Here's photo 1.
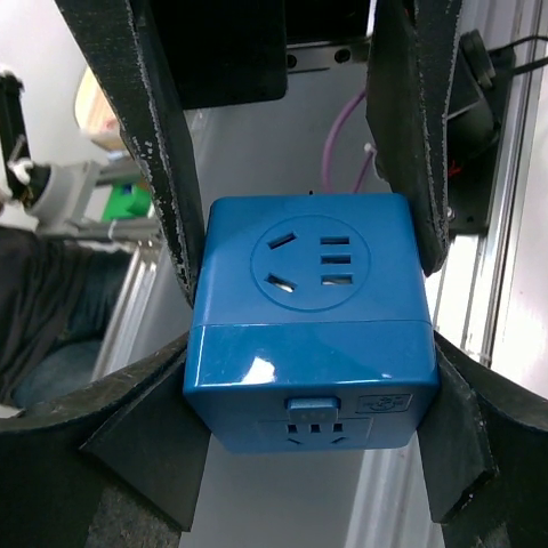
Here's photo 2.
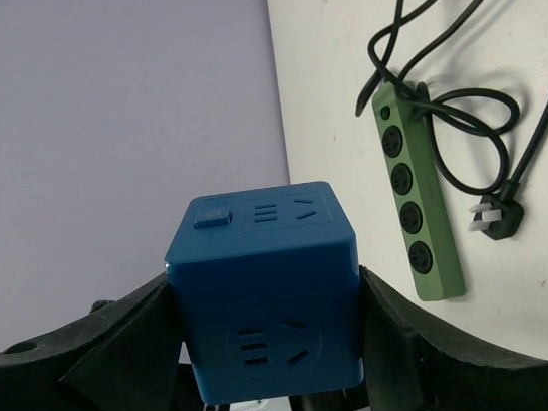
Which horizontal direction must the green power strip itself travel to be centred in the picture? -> left
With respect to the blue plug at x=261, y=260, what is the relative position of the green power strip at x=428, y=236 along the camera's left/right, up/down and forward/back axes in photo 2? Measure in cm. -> right by 15.7 cm / up by 0.1 cm / forward by 29.7 cm
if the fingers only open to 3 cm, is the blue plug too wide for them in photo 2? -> yes
